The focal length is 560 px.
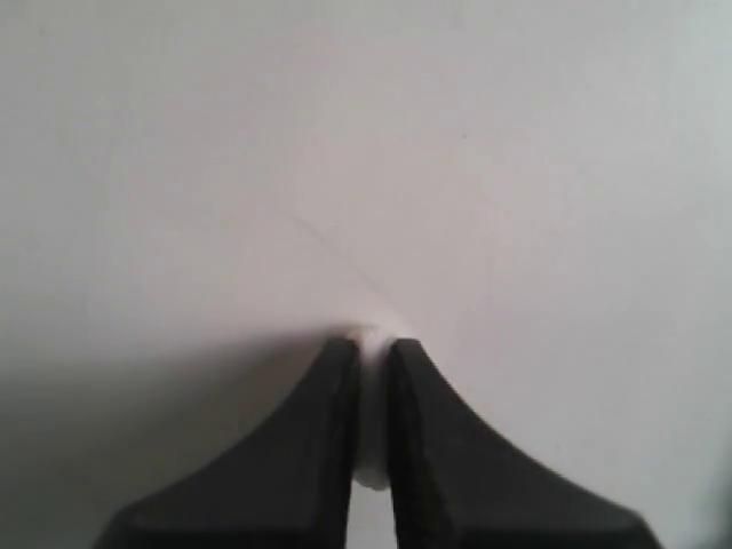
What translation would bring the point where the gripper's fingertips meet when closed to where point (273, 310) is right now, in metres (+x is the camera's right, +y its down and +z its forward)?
(-0.022, -0.020, 0.008)

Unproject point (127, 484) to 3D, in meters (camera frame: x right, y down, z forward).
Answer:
(-0.056, 0.055, 0.135)

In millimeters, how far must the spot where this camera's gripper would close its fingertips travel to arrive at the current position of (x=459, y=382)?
23

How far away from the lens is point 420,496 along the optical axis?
60 mm

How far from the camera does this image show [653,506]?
0.441 feet

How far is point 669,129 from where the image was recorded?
0.399 ft

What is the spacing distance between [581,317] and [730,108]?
5.4 cm

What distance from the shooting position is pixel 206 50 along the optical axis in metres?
0.120

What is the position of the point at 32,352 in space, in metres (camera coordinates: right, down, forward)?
(-0.076, 0.023, 0.130)

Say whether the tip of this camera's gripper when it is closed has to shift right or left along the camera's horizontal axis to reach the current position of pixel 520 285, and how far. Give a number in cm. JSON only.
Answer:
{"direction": "right", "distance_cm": 3.3}

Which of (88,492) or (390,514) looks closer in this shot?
(390,514)

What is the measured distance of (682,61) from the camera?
12.0cm

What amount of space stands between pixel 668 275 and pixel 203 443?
11.3 cm

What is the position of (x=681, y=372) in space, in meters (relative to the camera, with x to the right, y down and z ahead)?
(0.072, 0.027, 0.130)

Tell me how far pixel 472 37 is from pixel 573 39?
2.1 centimetres

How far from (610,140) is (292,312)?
0.259 feet

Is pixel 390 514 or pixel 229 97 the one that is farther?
pixel 229 97

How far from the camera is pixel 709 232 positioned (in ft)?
0.409

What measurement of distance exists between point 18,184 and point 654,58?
13.9 cm

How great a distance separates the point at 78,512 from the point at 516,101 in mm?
139

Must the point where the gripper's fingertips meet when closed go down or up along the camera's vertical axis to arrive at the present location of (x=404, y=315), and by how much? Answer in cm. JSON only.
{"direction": "up", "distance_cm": 1.9}

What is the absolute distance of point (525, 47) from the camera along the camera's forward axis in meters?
0.119

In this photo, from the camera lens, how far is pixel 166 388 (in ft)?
0.430

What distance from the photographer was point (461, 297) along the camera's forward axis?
127mm
